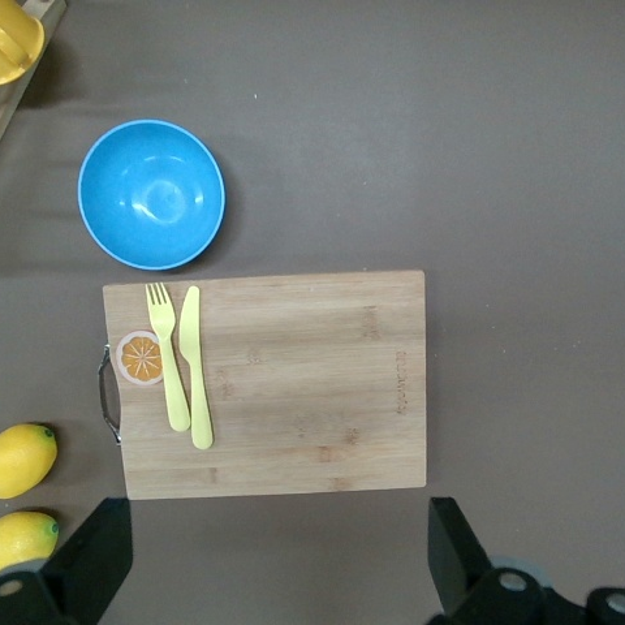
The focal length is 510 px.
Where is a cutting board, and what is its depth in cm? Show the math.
Position in the image: (313, 357)
Endpoints: (119, 392), (424, 378)
Span in the image = sqrt((424 - 119)**2 + (392 - 378)**2) = 305 px
Actual span ~ 32.3 cm
Depth = focal length * actual span / span in the image = 510 * 32.3 / 305 = 54.0 cm
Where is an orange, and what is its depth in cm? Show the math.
Position in the image: (139, 352)
Endpoints: (135, 331), (142, 384)
Span in the image = sqrt((142 - 135)**2 + (384 - 331)**2) = 53 px
Actual span ~ 5.6 cm
Depth = focal length * actual span / span in the image = 510 * 5.6 / 53 = 53.9 cm
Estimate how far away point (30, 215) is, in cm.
51.6
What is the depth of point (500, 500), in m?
0.569
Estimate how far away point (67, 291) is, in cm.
52.8
